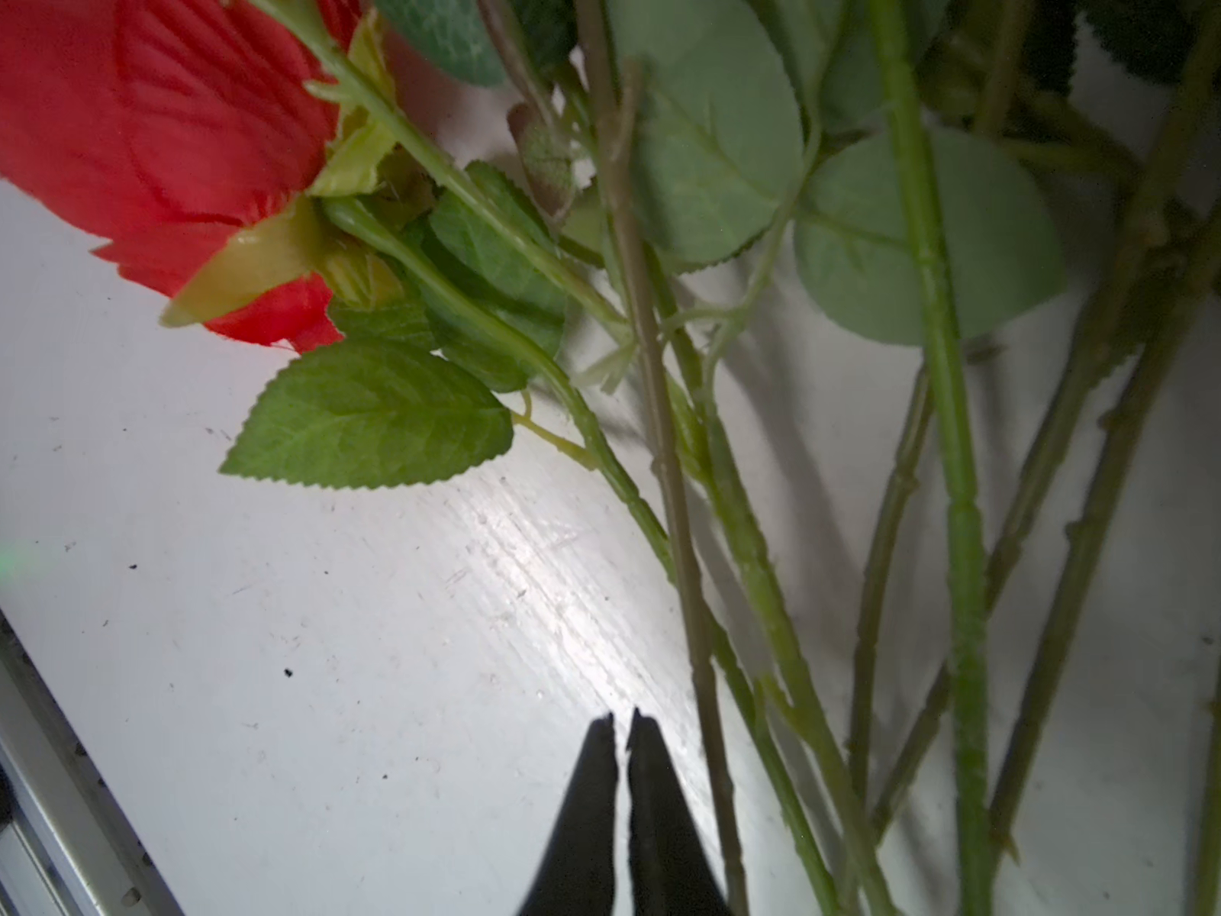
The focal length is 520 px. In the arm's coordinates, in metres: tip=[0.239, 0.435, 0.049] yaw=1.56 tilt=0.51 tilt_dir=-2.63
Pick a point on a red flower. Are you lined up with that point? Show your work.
Red flower: at (145, 112)
Going straight down, the gripper lands at: (655, 660)
Gap right in the picture: about -0.078 m
Gap up in the picture: about 0.106 m
Picture right, in the arm's axes = (cos(yaw), sin(yaw)) = (cos(1.56), sin(1.56)) = (0.011, 1.000)
Picture up, in the arm's axes = (-sin(yaw), cos(yaw)) = (-1.000, 0.011)
Move = gap right * picture right + gap up * picture up = -0.078 * (0.011, 1.000) + 0.106 * (-1.000, 0.011) = (-0.107, -0.077) m
New position = tip + move = (0.239, 0.435) + (-0.107, -0.077) = (0.132, 0.358) m
Length of the move = sqrt((-0.107)^2 + (-0.077)^2) = 0.132 m
Lined up (within 0.02 m)? 0.132 >= 0.02, so no
